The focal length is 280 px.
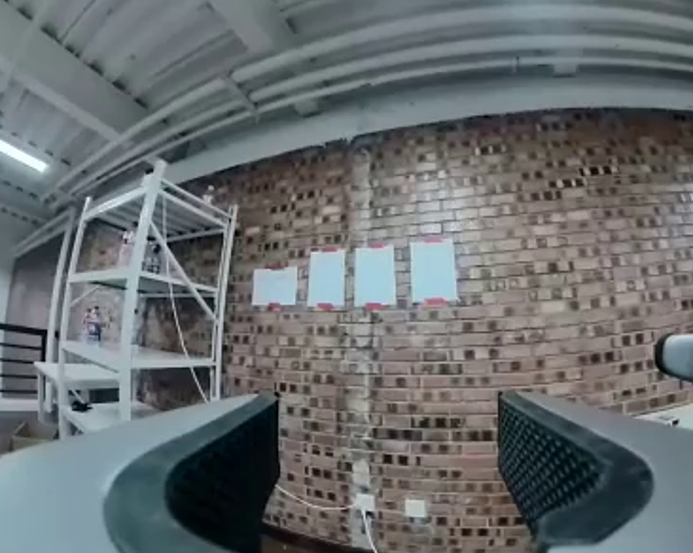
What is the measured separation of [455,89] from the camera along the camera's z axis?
57.06 inches

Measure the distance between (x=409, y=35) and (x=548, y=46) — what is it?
2.493ft

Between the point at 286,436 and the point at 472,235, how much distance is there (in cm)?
140.3

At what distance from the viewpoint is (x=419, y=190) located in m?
1.416

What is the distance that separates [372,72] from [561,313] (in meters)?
1.598

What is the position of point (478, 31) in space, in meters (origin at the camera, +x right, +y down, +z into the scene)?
(0.685, -1.368, 1.159)

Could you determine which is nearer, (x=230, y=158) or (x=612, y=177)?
(x=612, y=177)

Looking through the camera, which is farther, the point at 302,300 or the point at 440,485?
the point at 302,300

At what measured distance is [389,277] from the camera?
4.546 feet

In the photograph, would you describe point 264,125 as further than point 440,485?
Yes

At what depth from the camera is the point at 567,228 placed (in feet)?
3.559

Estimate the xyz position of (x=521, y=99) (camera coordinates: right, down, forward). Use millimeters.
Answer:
(980, -1025, 1276)

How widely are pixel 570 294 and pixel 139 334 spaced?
113.74 inches

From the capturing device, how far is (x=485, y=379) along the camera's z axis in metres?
1.119

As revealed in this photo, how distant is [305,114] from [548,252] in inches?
69.58

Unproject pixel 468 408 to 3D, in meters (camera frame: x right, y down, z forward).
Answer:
(0.518, 0.587, 1.123)

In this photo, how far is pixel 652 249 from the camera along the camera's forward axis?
889 millimetres

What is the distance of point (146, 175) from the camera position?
1343 millimetres

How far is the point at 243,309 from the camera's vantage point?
169.7 cm

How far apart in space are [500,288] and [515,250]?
0.642ft

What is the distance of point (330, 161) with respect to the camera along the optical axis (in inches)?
66.14
